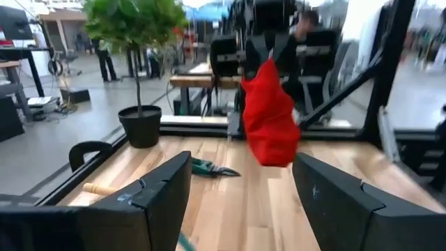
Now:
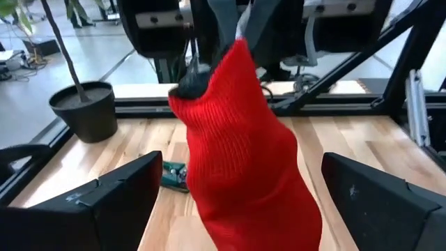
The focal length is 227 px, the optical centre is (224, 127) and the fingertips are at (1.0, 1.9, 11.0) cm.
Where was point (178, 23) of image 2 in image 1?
[237, 59]
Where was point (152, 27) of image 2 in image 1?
[224, 61]
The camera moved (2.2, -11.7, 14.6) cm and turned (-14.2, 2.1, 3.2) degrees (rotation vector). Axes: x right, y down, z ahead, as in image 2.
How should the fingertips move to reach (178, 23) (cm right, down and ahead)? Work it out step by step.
Same point in image 1: (237, 59)
Lens distortion: too large to triangulate
Estimated depth ≈ 17.5 cm
Right of the camera = (x - centre x) · depth / focal length = (178 - 224) · 17.5 / 227 = -3.5 cm
Down from the camera = (y - centre y) · depth / focal length = (23 - 127) · 17.5 / 227 = -8.0 cm
Offset = (right, down, depth) - fingertips = (-3.5, -8.0, 17.5) - (1.0, 1.9, 11.0) = (-4.5, -9.9, 6.5) cm
Between the fingers? no
